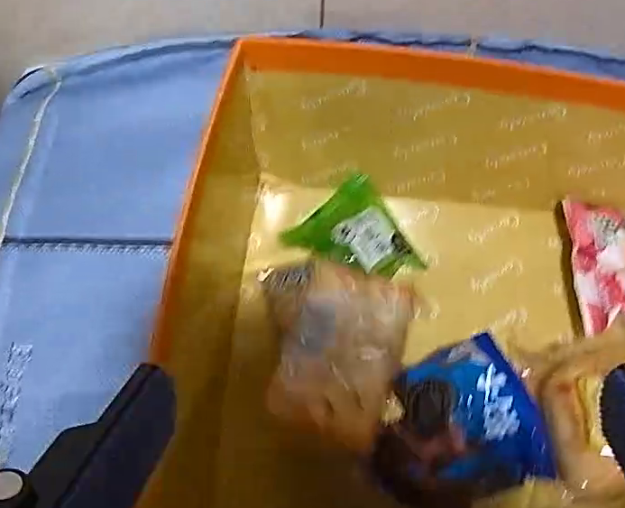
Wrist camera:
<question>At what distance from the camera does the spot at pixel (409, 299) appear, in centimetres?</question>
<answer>Maybe 25 cm.</answer>
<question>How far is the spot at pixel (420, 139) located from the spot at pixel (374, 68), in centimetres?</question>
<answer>Just about 5 cm.</answer>
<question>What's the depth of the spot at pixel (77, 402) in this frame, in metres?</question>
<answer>Estimated at 0.27 m.</answer>
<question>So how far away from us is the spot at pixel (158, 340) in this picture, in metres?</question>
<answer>Approximately 0.17 m.</answer>
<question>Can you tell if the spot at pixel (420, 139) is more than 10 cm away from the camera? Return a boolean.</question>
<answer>true</answer>
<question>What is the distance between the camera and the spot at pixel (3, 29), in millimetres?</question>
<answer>It's 356 mm away.</answer>
